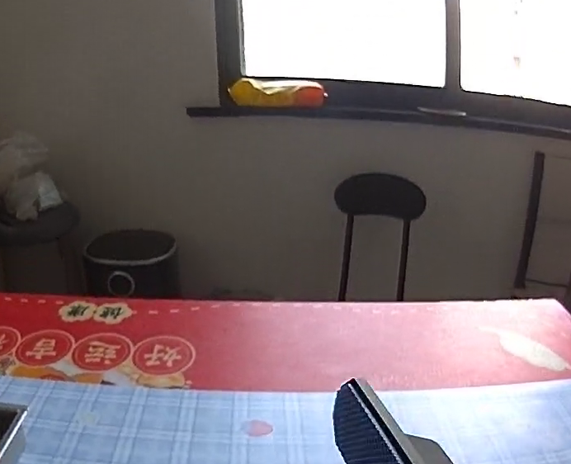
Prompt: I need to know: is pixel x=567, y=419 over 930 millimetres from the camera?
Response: nope

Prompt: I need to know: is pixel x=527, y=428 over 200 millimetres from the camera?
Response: yep

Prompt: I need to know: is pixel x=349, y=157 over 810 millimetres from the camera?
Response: yep

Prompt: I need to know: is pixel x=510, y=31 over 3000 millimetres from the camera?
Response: nope

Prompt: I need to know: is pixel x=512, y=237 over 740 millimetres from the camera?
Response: yep

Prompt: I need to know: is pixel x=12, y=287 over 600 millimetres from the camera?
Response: yep

